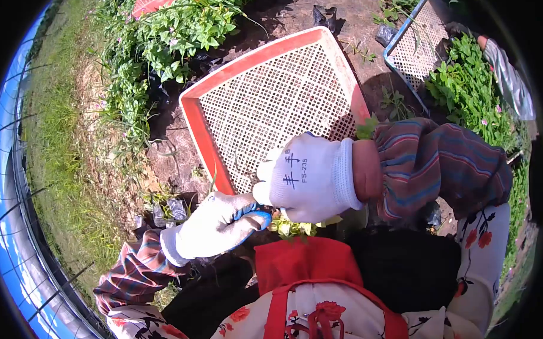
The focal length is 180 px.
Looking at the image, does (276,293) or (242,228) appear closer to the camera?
(242,228)

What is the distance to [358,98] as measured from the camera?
0.355 meters

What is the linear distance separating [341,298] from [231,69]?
0.503 meters

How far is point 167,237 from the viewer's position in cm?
18.7

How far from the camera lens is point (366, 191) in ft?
0.501

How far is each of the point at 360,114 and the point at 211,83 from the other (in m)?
0.378

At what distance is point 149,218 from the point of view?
0.589m

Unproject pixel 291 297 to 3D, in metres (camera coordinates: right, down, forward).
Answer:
(0.029, 0.170, 0.199)

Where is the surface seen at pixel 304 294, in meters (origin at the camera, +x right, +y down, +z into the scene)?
(0.045, 0.164, 0.197)

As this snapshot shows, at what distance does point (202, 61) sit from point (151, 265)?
455 millimetres

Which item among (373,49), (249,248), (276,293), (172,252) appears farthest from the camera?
(249,248)

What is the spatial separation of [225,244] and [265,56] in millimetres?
415

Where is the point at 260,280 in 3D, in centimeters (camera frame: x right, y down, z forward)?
(-2.2, 24.1, 34.4)

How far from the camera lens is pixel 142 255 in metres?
0.167

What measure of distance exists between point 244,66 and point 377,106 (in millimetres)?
353

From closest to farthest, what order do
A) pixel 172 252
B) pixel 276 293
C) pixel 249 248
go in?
pixel 172 252 < pixel 276 293 < pixel 249 248

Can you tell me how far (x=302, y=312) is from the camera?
164 mm

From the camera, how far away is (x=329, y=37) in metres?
0.320

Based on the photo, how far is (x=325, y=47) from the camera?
0.364 m

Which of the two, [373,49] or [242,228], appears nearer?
[242,228]

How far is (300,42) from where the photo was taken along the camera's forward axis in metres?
0.360

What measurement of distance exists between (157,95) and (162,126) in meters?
0.105
